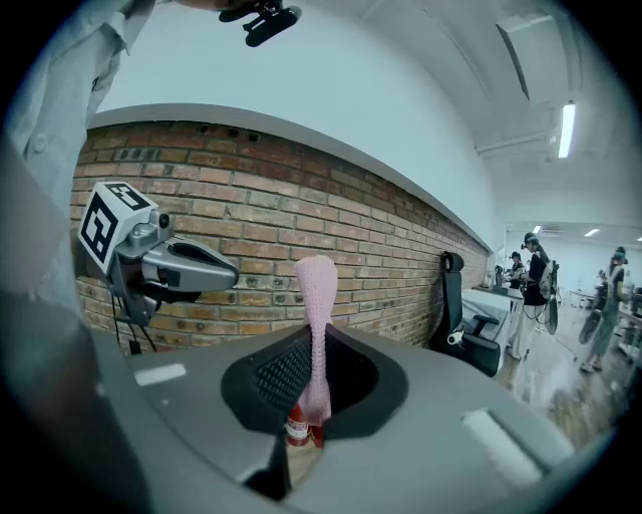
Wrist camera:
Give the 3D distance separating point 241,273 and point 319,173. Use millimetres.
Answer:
About 496 millimetres, straight-line.
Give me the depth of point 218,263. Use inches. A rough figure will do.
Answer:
Roughly 7 inches.
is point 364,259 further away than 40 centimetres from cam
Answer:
Yes.
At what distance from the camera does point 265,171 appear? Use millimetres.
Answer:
The depth is 498 millimetres.
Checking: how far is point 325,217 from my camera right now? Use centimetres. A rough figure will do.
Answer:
61 centimetres, roughly.
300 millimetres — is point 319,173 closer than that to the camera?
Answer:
No.
